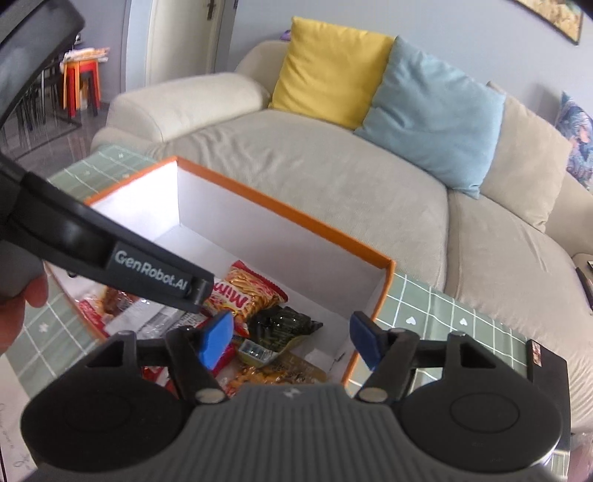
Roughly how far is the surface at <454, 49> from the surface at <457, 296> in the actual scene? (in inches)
41.6 inches.
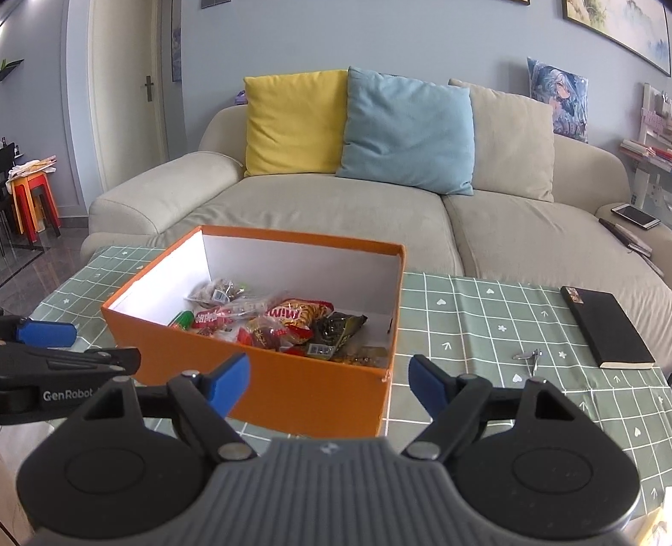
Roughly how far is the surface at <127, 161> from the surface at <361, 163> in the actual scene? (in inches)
86.0 inches.
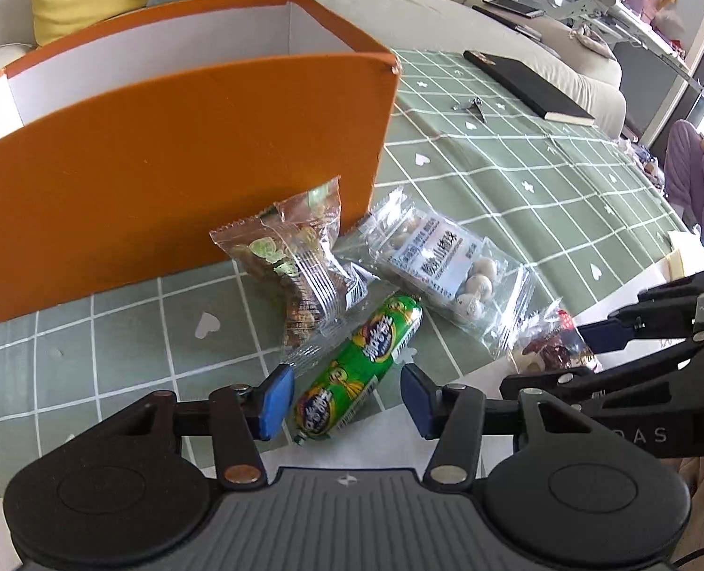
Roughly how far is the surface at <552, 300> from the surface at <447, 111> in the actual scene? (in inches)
9.2 inches.
